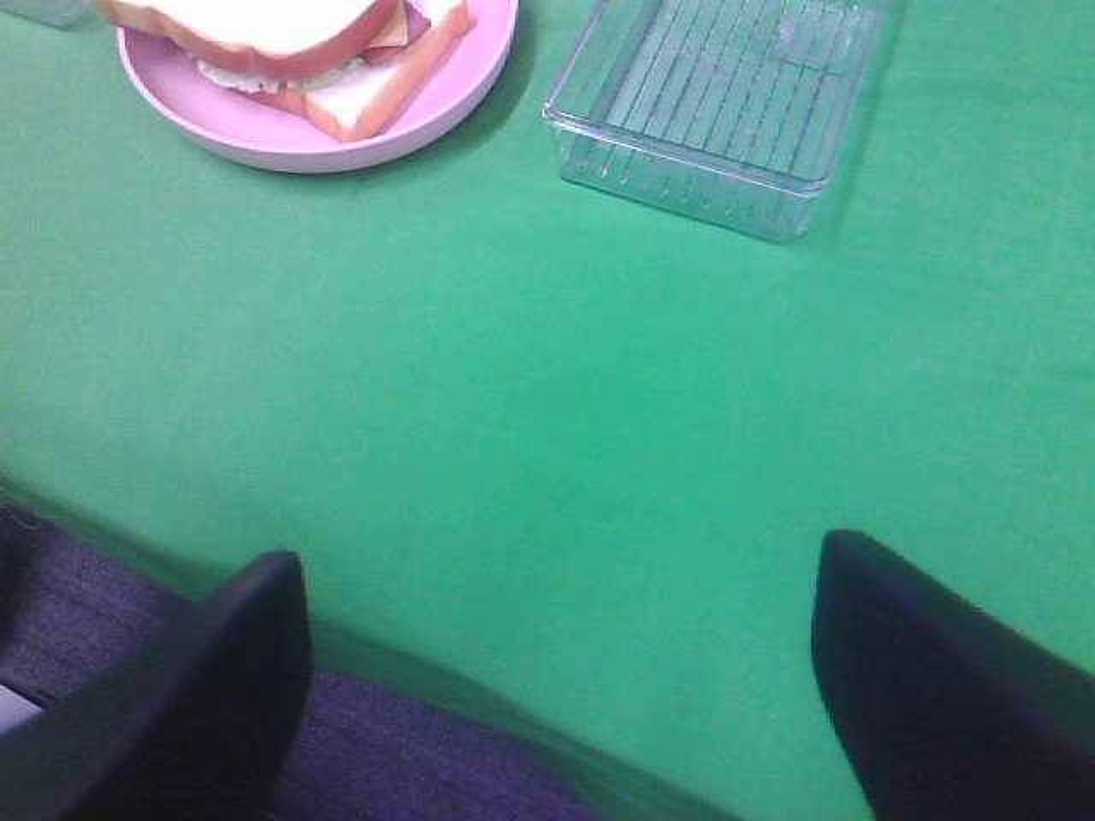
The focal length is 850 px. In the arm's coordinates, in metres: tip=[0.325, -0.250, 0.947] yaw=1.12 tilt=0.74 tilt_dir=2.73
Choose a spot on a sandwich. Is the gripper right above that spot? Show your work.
Sandwich: at (339, 64)
Spot straight below the gripper: (554, 675)
Offset right in the image ≈ -0.104 m
Offset up in the image ≈ 0.284 m
Image right, in the arm's axes = (cos(yaw), sin(yaw)) = (cos(1.12), sin(1.12)) = (0.436, 0.900)
Image up, in the arm's axes = (-sin(yaw), cos(yaw)) = (-0.900, 0.436)
Move = offset right × image right + offset up × image up = -0.104 × (0.436, 0.900) + 0.284 × (-0.900, 0.436) = (-0.301, 0.030) m
Goal = tip + move = (0.325, -0.250) + (-0.301, 0.030) = (0.024, -0.220) m
Length of the move = √((-0.301)² + 0.030²) = 0.302 m
Lined up (within 0.02 m)? 0.302 ≥ 0.02, so no
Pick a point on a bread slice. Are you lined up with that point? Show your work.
Bread slice: at (271, 38)
Spot straight below the gripper: (554, 675)
Offset right in the image ≈ -0.133 m
Offset up in the image ≈ 0.287 m
Image right, in the arm's axes = (cos(yaw), sin(yaw)) = (cos(1.12), sin(1.12)) = (0.436, 0.900)
Image up, in the arm's axes = (-sin(yaw), cos(yaw)) = (-0.900, 0.436)
Move = offset right × image right + offset up × image up = -0.133 × (0.436, 0.900) + 0.287 × (-0.900, 0.436) = (-0.316, 0.005) m
Goal = tip + move = (0.325, -0.250) + (-0.316, 0.005) = (0.009, -0.245) m
Length of the move = √((-0.316)² + 0.005²) = 0.316 m
Lined up (within 0.02 m)? 0.316 ≥ 0.02, so no
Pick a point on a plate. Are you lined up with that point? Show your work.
Plate: at (242, 129)
Spot straight below the gripper: (554, 675)
Offset right in the image ≈ -0.157 m
Offset up in the image ≈ 0.263 m
Image right, in the arm's axes = (cos(yaw), sin(yaw)) = (cos(1.12), sin(1.12)) = (0.436, 0.900)
Image up, in the arm's axes = (-sin(yaw), cos(yaw)) = (-0.900, 0.436)
Move = offset right × image right + offset up × image up = -0.157 × (0.436, 0.900) + 0.263 × (-0.900, 0.436) = (-0.305, -0.027) m
Goal = tip + move = (0.325, -0.250) + (-0.305, -0.027) = (0.020, -0.277) m
Length of the move = √((-0.305)² + (-0.027)²) = 0.306 m
Lined up (within 0.02 m)? 0.306 ≥ 0.02, so no
